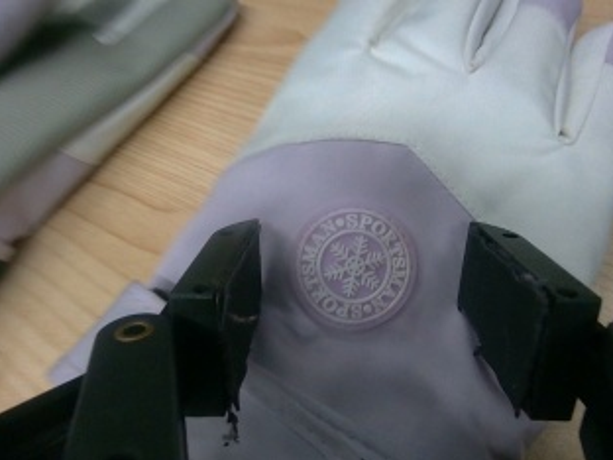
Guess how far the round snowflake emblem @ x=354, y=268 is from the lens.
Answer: 9.4 cm
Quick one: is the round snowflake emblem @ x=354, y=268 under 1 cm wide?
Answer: No
